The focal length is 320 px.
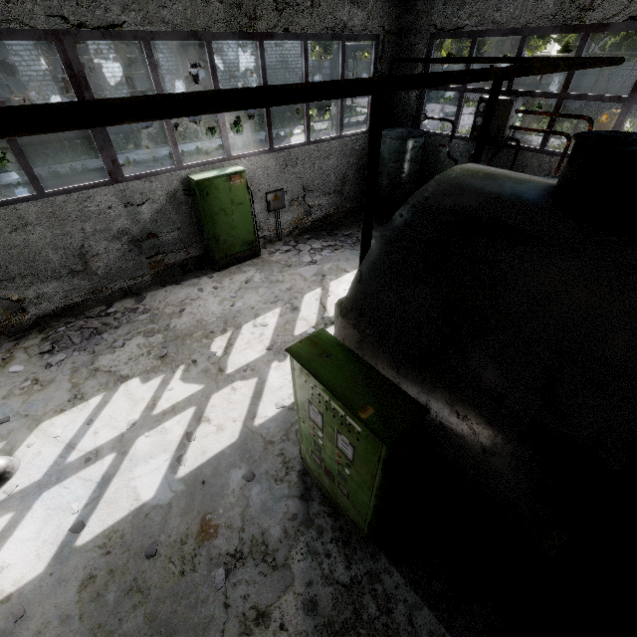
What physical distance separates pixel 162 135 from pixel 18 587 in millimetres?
27464

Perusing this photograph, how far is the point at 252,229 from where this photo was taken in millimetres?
9102

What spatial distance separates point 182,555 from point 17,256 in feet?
21.6

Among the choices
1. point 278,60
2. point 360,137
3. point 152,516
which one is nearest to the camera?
point 152,516

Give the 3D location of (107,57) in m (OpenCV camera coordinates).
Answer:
(-14.91, -18.51, 22.56)

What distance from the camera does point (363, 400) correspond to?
2.70 m

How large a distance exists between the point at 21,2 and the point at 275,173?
5490 millimetres

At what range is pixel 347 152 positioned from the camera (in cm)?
1057

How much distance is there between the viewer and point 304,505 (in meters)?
4.35

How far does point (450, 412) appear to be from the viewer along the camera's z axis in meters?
2.69

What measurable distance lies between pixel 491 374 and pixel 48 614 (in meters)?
5.30

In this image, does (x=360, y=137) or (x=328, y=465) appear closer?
(x=328, y=465)

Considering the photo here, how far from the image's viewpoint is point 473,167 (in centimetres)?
349

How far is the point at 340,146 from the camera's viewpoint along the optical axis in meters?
10.3

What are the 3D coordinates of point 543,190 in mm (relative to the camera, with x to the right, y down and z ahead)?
(2056, -1166, 2904)

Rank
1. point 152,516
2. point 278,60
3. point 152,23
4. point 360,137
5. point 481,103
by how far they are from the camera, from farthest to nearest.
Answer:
1. point 278,60
2. point 360,137
3. point 481,103
4. point 152,23
5. point 152,516

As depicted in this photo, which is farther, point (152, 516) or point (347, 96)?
point (152, 516)

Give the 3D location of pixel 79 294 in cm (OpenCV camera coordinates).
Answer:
(-563, -57, 749)

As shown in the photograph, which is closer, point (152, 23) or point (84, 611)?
point (84, 611)

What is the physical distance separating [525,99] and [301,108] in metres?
24.4

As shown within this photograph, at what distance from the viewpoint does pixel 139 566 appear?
3.85m

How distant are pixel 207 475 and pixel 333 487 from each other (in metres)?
1.97

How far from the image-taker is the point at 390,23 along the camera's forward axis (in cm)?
927
